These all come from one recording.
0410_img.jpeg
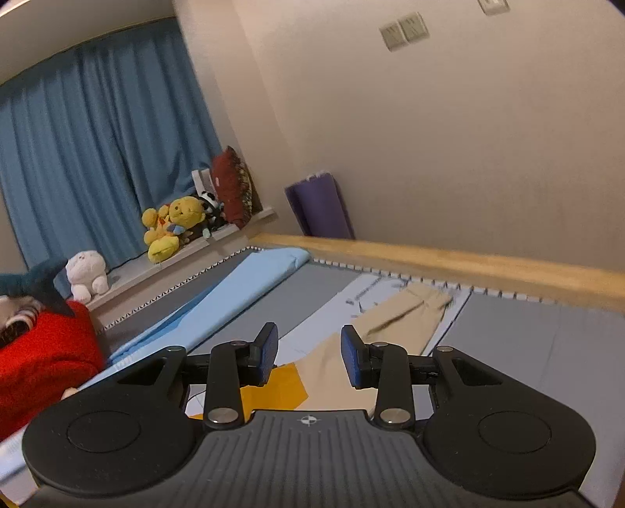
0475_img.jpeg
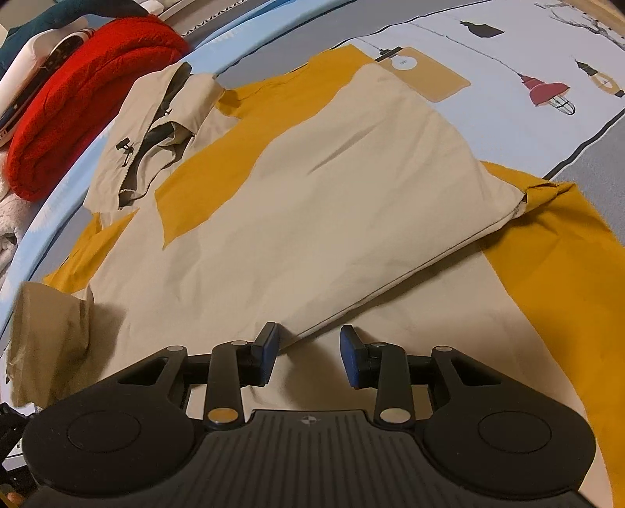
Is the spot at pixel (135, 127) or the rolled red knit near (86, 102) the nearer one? spot at pixel (135, 127)
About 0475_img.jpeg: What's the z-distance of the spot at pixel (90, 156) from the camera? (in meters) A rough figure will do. 0.50
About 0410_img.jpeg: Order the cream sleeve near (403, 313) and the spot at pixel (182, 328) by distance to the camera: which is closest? cream sleeve near (403, 313)
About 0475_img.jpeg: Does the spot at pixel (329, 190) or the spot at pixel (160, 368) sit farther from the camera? spot at pixel (329, 190)
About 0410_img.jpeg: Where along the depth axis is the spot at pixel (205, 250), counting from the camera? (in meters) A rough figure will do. 1.35
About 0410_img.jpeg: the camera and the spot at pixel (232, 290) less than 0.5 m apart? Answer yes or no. No.
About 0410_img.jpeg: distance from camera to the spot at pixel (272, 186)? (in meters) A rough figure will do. 1.48
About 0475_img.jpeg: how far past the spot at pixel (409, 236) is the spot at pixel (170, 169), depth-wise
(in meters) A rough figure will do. 0.17
